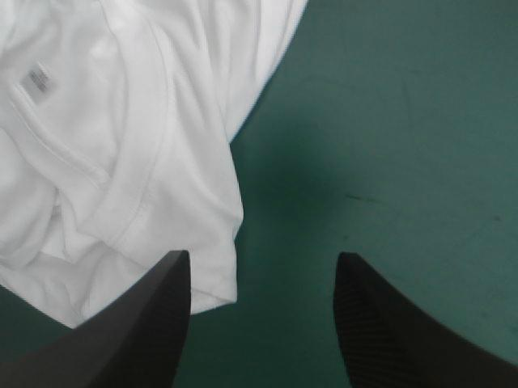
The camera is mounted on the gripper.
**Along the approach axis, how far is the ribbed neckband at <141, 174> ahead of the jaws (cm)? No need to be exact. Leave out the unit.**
10

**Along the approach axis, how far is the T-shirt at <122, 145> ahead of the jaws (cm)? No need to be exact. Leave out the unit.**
10

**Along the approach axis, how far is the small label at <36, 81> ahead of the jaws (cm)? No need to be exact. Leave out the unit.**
9

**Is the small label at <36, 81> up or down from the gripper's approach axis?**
up

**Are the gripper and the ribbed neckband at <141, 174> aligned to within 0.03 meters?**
No.

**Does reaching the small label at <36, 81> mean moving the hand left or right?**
left

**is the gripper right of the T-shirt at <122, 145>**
Yes.

